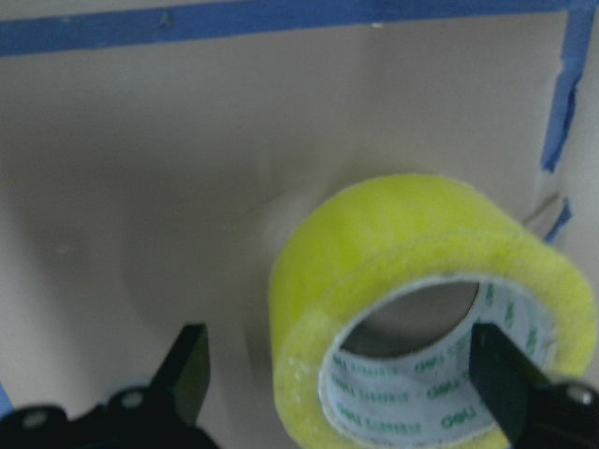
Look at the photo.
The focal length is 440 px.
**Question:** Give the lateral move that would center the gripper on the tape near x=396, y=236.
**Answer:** 0.6in to the right

